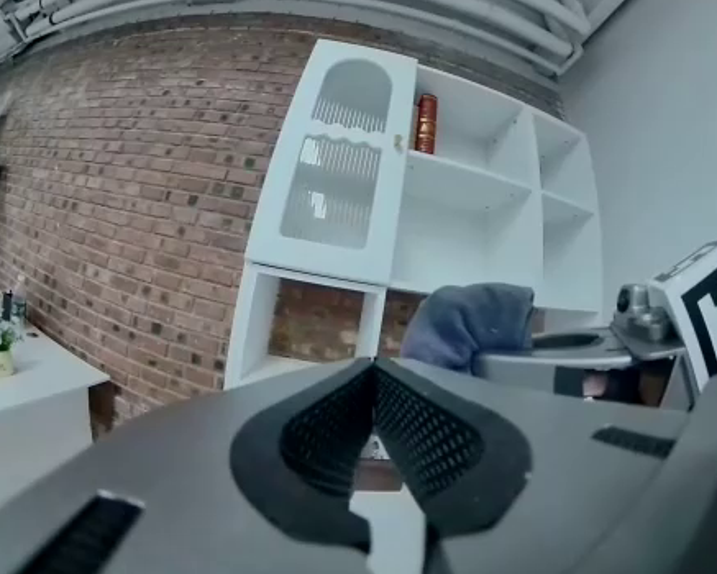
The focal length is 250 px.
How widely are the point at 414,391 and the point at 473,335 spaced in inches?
3.89

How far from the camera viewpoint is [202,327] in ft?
2.546

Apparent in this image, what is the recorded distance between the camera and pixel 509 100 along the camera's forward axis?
56.7 centimetres

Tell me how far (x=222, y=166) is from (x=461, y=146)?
902 millimetres

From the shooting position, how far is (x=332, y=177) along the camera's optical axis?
1.645 ft

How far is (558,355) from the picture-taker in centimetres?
12.9

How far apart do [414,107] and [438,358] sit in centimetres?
75.7

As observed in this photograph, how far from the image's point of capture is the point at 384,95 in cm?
51.3

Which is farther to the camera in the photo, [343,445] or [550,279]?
[550,279]

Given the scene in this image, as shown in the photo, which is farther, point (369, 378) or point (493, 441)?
point (369, 378)

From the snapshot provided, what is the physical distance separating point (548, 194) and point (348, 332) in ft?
2.465

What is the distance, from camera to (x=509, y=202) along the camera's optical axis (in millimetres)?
660

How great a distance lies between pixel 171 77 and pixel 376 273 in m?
1.306

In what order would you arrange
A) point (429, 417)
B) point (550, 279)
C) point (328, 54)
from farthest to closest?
point (550, 279)
point (328, 54)
point (429, 417)

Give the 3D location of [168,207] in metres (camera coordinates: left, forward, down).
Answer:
(0.703, 0.758, -0.261)

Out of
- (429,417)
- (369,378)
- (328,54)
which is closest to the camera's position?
(429,417)

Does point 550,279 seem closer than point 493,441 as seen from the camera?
No

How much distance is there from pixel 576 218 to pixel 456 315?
2.842 feet

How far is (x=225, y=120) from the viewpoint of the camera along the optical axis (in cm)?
77.2

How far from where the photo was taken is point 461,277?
785 millimetres

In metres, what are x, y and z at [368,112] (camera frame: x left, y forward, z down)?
(-0.020, 0.507, -0.423)

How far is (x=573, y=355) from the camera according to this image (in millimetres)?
122

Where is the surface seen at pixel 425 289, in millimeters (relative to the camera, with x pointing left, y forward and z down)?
(-145, 529, 8)
